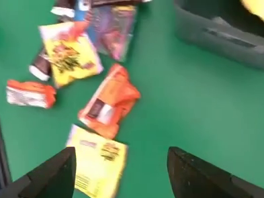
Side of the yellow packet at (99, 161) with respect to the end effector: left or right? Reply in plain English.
I'm going with left.

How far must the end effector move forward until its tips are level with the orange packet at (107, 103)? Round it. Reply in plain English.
0.15 meters along the approach axis.

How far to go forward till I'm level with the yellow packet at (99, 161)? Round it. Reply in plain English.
Approximately 0.13 meters.

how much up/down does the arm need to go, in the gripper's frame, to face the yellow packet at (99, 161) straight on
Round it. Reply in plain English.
Roughly 0.08 meters down.

